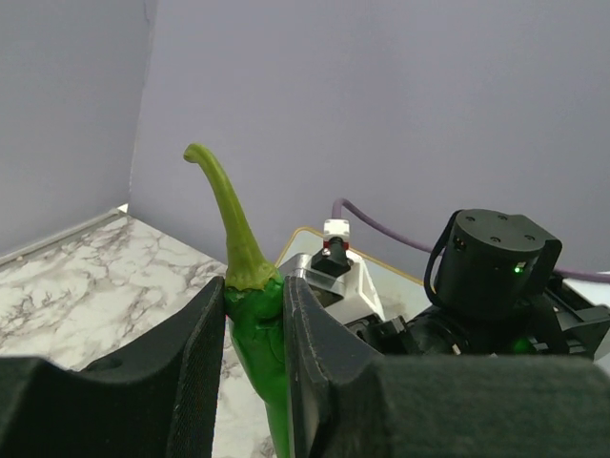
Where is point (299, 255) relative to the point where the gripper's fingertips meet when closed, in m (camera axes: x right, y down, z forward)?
(0.014, -0.002, 0.139)

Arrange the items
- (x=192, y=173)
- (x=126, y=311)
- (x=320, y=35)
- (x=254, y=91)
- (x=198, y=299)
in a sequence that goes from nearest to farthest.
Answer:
(x=198, y=299) < (x=126, y=311) < (x=320, y=35) < (x=254, y=91) < (x=192, y=173)

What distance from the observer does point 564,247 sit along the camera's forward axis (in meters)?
0.684

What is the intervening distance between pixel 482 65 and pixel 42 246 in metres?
0.789

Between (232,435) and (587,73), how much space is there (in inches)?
27.02

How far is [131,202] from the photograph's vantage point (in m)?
0.939

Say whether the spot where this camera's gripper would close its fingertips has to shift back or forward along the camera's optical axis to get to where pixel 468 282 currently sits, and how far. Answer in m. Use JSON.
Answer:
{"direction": "forward", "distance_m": 0.142}

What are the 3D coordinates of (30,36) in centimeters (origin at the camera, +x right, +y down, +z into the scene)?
(-38.3, -26.9, 54.8)

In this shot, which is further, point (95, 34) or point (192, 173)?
point (192, 173)

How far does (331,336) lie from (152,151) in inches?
34.29

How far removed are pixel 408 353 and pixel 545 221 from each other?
53.4cm

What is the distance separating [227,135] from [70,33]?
1.012 feet

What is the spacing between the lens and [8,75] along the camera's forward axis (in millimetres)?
542

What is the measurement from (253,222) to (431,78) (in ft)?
1.384

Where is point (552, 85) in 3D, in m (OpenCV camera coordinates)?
(0.352, -0.205, 0.615)

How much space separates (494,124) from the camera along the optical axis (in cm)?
65.5

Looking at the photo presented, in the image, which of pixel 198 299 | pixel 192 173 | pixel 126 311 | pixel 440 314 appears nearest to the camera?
pixel 198 299

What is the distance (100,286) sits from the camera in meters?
0.671

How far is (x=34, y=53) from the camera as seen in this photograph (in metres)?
0.565

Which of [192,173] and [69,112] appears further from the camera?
[192,173]

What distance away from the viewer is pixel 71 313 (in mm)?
599

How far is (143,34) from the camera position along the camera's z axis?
75.8 centimetres

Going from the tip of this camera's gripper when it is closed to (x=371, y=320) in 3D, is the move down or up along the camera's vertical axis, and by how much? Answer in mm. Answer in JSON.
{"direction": "down", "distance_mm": 39}

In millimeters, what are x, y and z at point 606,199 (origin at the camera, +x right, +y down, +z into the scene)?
(447, -43, 643)

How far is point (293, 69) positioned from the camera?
721mm

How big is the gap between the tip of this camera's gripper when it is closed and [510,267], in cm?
19.7

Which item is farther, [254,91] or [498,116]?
[254,91]
